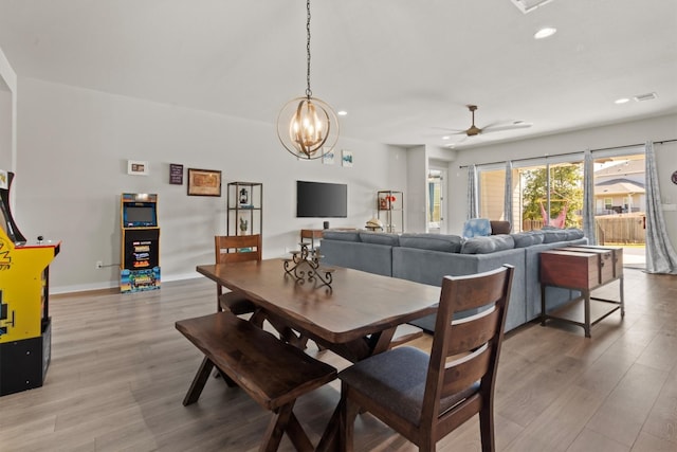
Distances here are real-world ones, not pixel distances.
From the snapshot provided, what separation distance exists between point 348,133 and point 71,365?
5.84m

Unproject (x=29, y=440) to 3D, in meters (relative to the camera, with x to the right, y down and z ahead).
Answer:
(-1.46, 1.01, 1.54)

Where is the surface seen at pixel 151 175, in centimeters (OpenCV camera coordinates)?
(-279, -76, 489)

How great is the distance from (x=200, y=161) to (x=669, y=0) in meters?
5.60

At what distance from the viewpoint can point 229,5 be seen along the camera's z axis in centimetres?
262

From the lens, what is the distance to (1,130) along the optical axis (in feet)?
12.0

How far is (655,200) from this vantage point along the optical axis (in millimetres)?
5723

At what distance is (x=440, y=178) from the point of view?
29.3 ft

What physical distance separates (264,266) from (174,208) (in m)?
3.46

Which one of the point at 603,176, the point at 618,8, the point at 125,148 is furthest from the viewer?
the point at 603,176

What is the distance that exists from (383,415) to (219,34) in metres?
3.34

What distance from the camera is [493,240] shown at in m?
2.81

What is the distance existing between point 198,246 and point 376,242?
10.5ft

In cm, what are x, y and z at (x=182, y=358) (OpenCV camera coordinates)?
(-115, 98, 242)

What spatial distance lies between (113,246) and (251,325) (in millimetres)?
3795

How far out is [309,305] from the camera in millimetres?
1360

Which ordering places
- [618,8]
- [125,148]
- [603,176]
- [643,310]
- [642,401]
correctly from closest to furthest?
[642,401] → [618,8] → [643,310] → [125,148] → [603,176]

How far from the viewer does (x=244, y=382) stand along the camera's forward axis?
1261 millimetres

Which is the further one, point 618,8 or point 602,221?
point 602,221

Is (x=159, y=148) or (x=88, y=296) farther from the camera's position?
(x=159, y=148)

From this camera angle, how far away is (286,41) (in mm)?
3176

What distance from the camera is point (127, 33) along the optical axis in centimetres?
301
